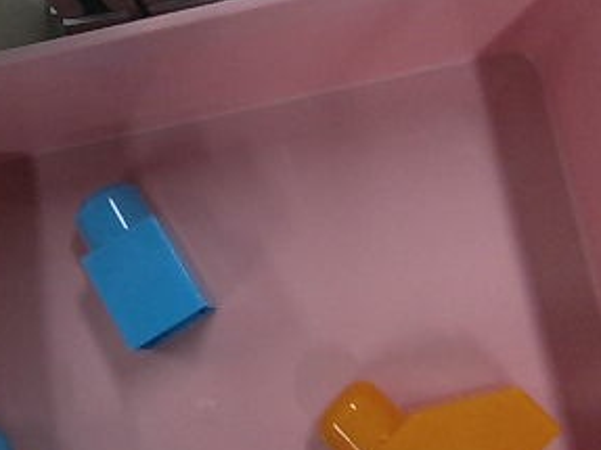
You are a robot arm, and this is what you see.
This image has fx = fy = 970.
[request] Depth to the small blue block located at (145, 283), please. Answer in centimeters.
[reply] Around 34.5 cm
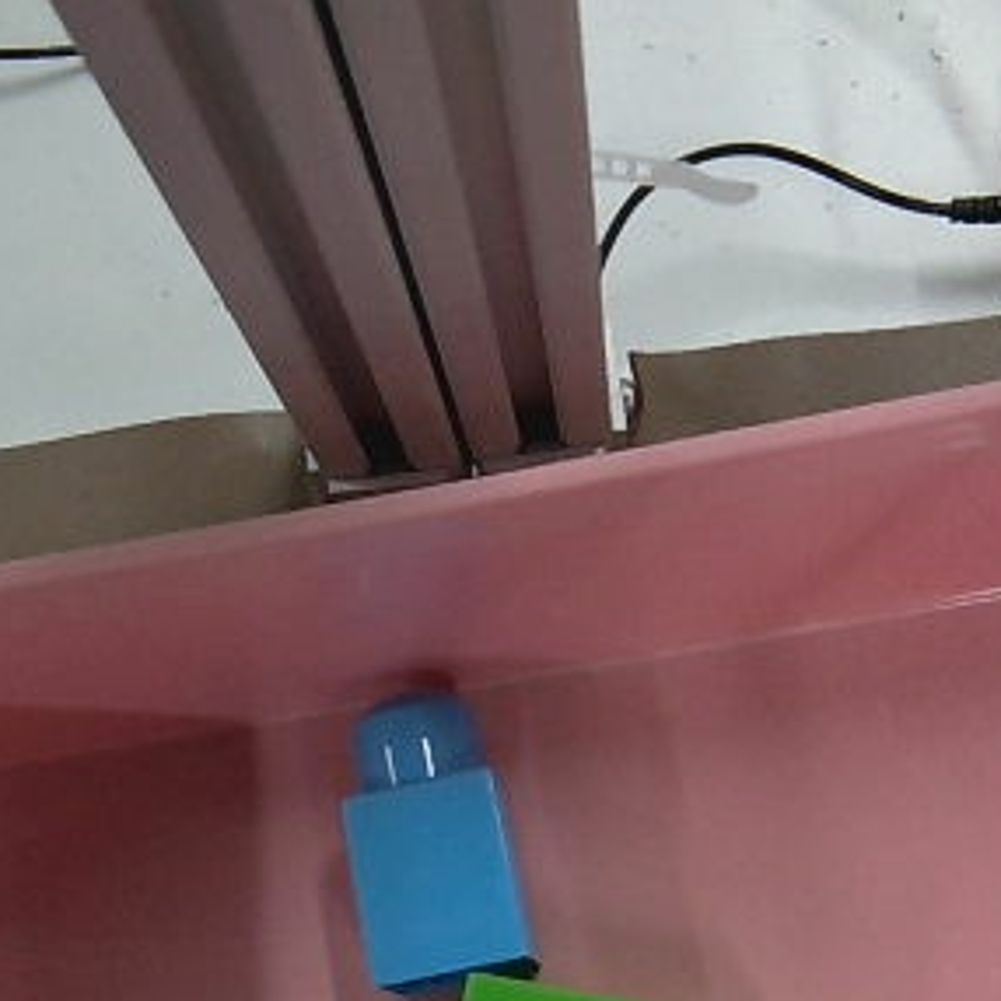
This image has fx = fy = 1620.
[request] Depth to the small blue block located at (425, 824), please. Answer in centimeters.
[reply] Around 32.1 cm
